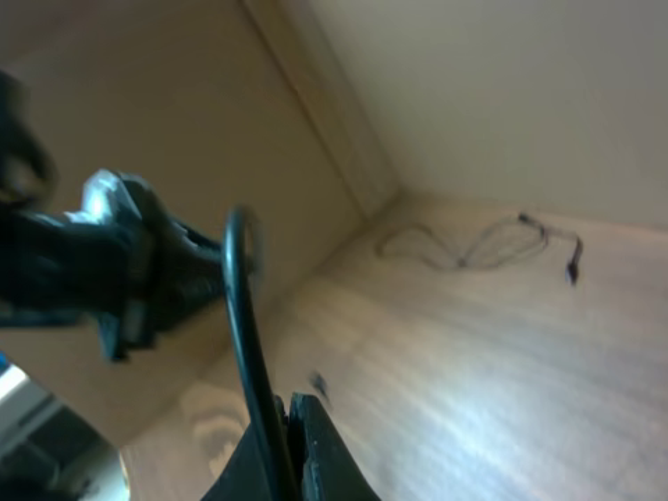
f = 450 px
**what is distance of the surface at (304, 201) to the camera
Report lengths in cm. A rough figure will do. Tell me briefly.**
Estimated at 91 centimeters.

**Check whether the surface at (68, 80) lies at a greater depth than the surface at (195, 383).**
No.

**Estimate how far from the lens the surface at (66, 74) is. Report lengths in cm. A rough figure will do. Tell me briefly.**
It's about 66 centimeters away.

**distance from camera to the surface at (160, 384), in cm? A rough figure will do. Tell me briefly.**
The depth is 83 centimeters.

